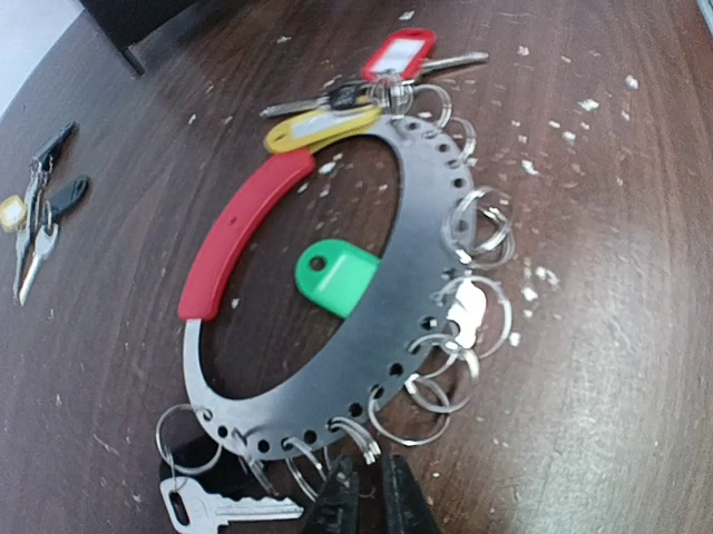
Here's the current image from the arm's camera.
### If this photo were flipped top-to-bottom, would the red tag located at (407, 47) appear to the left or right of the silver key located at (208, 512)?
right

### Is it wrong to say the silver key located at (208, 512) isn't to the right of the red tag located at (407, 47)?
no

